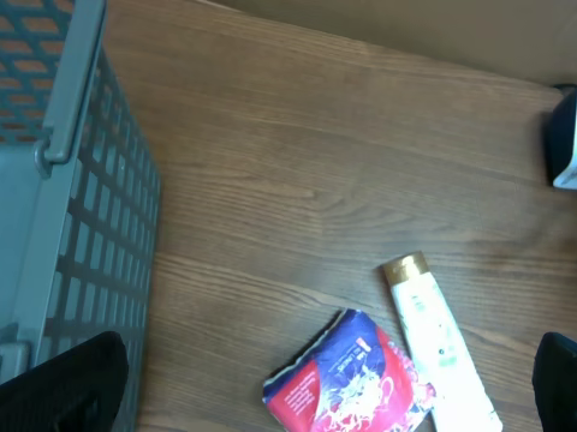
What direction, left or right, puts the gripper in line with the grey basket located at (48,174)? left
How far must I push the gripper forward so the fingertips line up with the grey basket? ~12.5 cm
